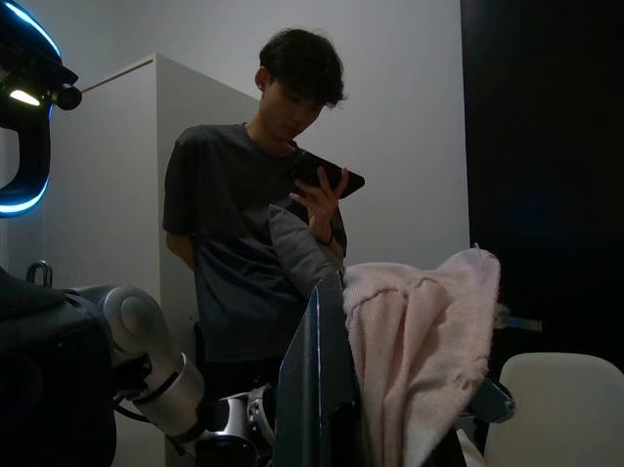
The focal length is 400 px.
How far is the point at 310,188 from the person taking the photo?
0.82m

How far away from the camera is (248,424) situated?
401 millimetres

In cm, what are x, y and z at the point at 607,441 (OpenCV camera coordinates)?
(60.8, 42.7, 82.2)

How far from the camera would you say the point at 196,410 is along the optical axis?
38.6cm

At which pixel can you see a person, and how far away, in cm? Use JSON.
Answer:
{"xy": [253, 243], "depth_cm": 91.9}

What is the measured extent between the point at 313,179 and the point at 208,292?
37.9cm

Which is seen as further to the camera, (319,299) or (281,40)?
(281,40)

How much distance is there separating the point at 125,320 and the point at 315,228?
582 mm

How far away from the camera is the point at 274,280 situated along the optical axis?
36.15 inches

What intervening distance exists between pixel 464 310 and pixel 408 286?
1.3 centimetres

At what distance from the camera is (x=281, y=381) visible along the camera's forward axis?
7.5 centimetres

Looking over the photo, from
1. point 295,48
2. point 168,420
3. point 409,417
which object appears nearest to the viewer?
point 409,417

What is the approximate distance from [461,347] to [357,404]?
0.02 metres

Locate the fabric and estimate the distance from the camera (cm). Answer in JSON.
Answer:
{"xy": [421, 342], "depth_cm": 7.7}

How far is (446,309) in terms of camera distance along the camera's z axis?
0.09 metres

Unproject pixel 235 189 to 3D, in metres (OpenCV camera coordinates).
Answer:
(-0.179, -0.104, 0.922)

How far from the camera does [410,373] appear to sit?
0.239 ft

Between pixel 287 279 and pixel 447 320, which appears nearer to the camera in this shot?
pixel 447 320

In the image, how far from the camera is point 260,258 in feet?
3.02
